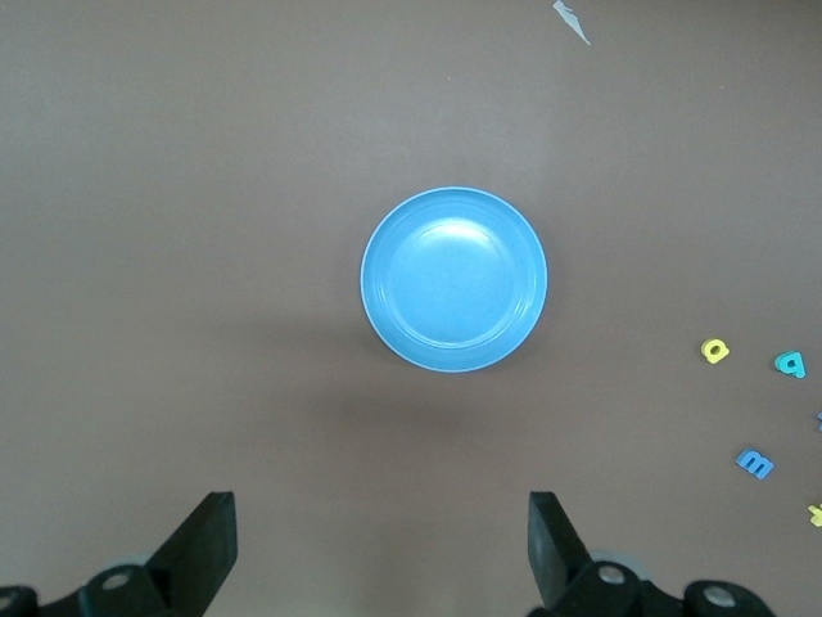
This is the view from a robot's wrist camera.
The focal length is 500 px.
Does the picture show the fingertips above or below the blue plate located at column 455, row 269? Below
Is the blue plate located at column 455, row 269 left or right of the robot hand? Right
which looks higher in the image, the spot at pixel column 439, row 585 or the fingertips The fingertips
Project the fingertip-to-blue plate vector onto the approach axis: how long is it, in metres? 0.385 m
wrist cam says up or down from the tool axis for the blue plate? Up
